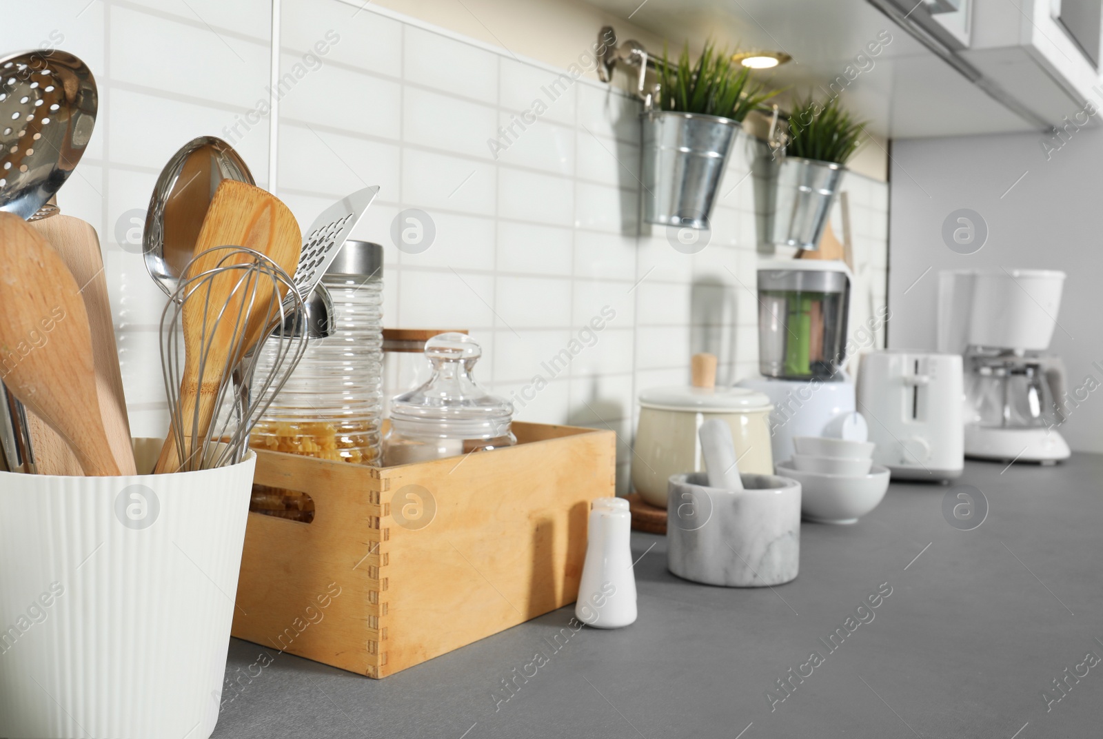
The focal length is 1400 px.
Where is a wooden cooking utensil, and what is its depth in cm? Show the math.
Location: (207, 325)
Opposite edges: (174, 471), (259, 189)
Span in the image = sqrt((259 - 174)^2 + (471 - 189)^2) = 295 px
Actual span ≈ 17.5 cm
Depth = focal length * actual span / span in the image = 1400 * 17.5 / 295 = 83.1 cm
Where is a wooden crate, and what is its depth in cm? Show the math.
Location: (422, 555)
Opposite edges: (236, 608), (613, 489)
Span in the image = sqrt((613 - 236)^2 + (608 - 489)^2) = 395 px
Actual span ≈ 27.4 cm
Depth = focal length * actual span / span in the image = 1400 * 27.4 / 395 = 97.1 cm
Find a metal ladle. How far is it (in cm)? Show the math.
Location: (189, 213)
Opposite edges: (163, 169), (310, 336)
Span in the image = sqrt((310 - 163)^2 + (336 - 169)^2) = 222 px
Actual span ≈ 14.6 cm
Depth = focal length * actual span / span in the image = 1400 * 14.6 / 222 = 92.1 cm
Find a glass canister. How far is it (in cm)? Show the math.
Location: (334, 380)
Opposite edges: (289, 516), (378, 245)
Span in the image = sqrt((378 - 289)^2 + (516 - 245)^2) = 285 px
Actual span ≈ 21.3 cm
Depth = focal length * actual span / span in the image = 1400 * 21.3 / 285 = 104.6 cm
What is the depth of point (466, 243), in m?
1.306
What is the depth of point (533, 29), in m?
1.382
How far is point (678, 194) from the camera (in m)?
1.509
